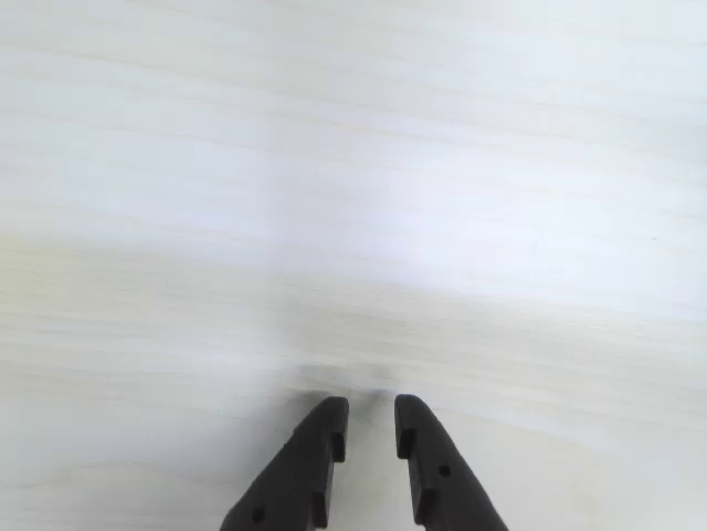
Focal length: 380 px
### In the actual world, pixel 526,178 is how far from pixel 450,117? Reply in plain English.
The distance is about 1.3 inches.

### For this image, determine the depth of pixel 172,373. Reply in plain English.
Somewhere near 4.9 inches.

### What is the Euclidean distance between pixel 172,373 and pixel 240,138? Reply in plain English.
Looks like 3.1 inches.

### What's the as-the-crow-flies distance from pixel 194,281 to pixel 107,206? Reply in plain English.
About 1.4 inches, straight-line.

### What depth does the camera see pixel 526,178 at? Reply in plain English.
Maybe 5.0 inches.

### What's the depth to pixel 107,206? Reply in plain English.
About 4.9 inches.

